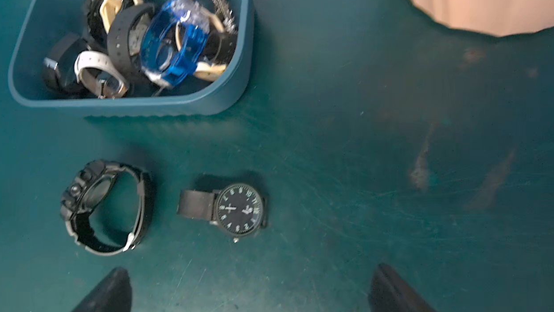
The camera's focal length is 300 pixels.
- With x increasing rightward in the image, would sorting the list [the round-faced watch at (238,209), the chunky watch at (105,207)] by ascending x leave it unchanged?
(a) no
(b) yes
- (a) no
- If the camera image were mistakenly flipped horizontally, would the chunky watch at (105,207) appear to the right or left of the gripper?
(a) left
(b) right
- (b) right
